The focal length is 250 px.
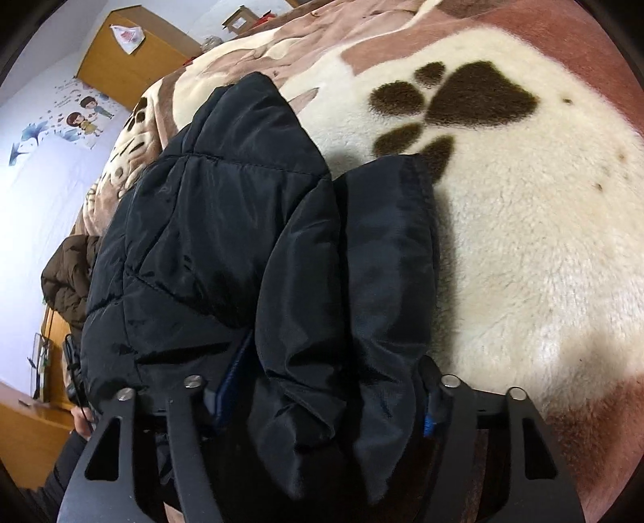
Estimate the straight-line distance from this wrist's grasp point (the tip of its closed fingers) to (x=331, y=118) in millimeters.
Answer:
172

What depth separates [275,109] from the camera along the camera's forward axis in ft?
0.349

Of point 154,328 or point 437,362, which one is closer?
point 437,362

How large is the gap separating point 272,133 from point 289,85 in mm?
292

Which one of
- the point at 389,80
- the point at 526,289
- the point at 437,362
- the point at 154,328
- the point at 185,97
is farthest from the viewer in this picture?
the point at 185,97

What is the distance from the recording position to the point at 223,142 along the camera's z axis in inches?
4.44

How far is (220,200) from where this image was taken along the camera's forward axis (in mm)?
115

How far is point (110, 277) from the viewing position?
0.133 meters

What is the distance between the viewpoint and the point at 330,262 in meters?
0.095

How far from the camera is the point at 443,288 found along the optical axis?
9.7 centimetres

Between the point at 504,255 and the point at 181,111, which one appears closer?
the point at 504,255

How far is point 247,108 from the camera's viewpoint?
0.342ft

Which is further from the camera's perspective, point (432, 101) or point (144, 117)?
point (144, 117)

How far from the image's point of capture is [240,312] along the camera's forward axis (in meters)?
0.119

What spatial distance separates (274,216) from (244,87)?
8.4 cm

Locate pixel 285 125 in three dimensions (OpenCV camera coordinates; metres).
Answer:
(-0.017, -0.071, 0.106)

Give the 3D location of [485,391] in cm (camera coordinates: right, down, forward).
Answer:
(6.5, 4.8, 7.3)

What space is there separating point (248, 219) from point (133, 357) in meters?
0.116

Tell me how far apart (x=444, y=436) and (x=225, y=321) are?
11.0cm

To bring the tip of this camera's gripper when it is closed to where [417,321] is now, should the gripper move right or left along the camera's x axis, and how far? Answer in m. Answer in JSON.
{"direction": "right", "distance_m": 0.034}

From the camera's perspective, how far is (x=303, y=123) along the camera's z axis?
0.205m

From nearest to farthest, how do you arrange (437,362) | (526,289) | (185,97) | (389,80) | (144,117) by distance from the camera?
(526,289)
(437,362)
(389,80)
(185,97)
(144,117)

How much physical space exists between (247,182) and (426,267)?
0.286ft

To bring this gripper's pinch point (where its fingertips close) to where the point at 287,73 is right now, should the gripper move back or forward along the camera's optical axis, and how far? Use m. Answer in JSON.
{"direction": "forward", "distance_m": 0.197}

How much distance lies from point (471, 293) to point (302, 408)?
80 mm

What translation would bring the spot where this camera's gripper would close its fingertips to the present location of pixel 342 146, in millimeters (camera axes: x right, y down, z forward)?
(15, -127, 37)

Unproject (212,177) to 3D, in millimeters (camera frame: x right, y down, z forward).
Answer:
(-57, -49, 117)
